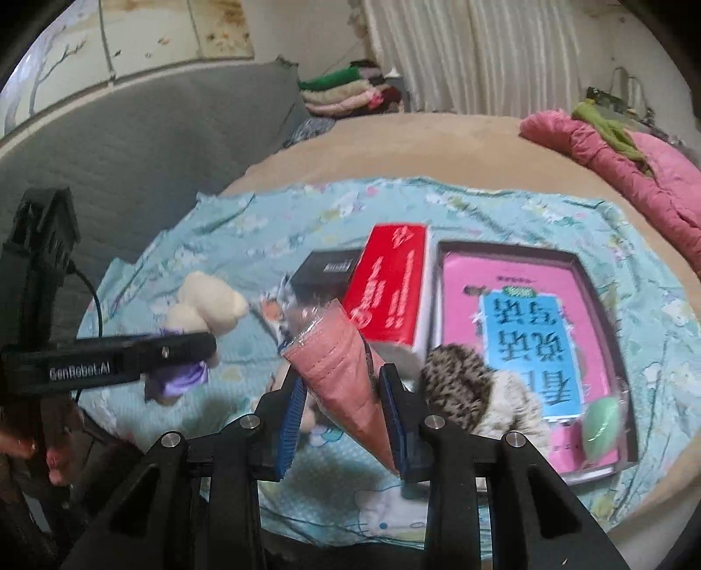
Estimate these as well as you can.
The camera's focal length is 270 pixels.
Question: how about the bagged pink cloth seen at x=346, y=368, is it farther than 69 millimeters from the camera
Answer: yes

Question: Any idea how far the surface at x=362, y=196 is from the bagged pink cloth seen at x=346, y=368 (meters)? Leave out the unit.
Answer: 0.516

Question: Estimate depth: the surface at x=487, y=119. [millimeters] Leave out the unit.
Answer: 1135

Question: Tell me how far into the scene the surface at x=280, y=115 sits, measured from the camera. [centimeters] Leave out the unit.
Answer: 125.0

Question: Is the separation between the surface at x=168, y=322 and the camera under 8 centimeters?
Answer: no

